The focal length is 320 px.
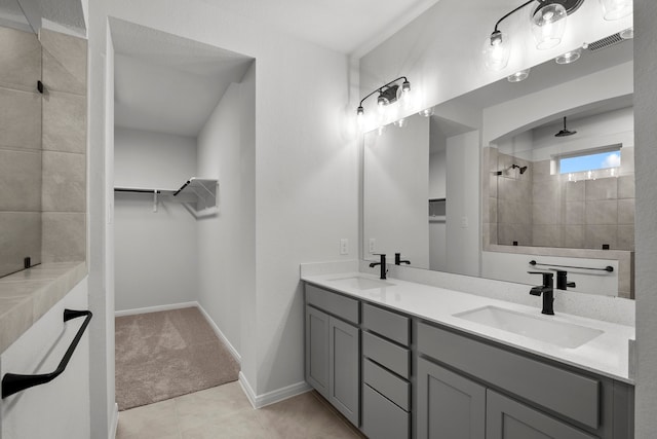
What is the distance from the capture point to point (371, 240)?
2645 millimetres

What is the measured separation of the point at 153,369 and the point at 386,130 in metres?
2.77

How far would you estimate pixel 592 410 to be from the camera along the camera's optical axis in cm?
93

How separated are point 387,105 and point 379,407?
78.7 inches

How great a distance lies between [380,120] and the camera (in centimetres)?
252

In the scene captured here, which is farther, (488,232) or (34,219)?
(488,232)

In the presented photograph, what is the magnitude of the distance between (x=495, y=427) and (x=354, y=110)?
231 centimetres

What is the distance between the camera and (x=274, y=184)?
2.33 metres

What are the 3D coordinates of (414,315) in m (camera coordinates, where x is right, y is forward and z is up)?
(0.39, 1.48, -0.44)

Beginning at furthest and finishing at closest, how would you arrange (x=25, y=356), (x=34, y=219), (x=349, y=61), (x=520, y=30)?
(x=349, y=61) → (x=520, y=30) → (x=34, y=219) → (x=25, y=356)

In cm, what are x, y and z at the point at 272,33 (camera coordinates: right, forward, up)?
(-40, 232, 134)

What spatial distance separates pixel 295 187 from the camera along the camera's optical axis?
7.94ft

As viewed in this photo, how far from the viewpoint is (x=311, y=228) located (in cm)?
250

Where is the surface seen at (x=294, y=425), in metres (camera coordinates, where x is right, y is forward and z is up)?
(-0.22, 2.04, -1.30)

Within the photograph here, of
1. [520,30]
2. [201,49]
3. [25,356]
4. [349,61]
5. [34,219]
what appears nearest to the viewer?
[25,356]

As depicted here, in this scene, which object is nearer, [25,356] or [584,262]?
[25,356]

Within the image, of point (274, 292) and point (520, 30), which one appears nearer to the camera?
point (520, 30)

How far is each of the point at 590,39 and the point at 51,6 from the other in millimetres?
2336

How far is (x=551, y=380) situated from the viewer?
1.01 metres

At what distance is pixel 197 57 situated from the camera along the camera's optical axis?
2.19 meters

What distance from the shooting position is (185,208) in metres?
4.68

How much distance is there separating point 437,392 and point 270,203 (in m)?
1.55

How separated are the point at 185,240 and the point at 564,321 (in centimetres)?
451
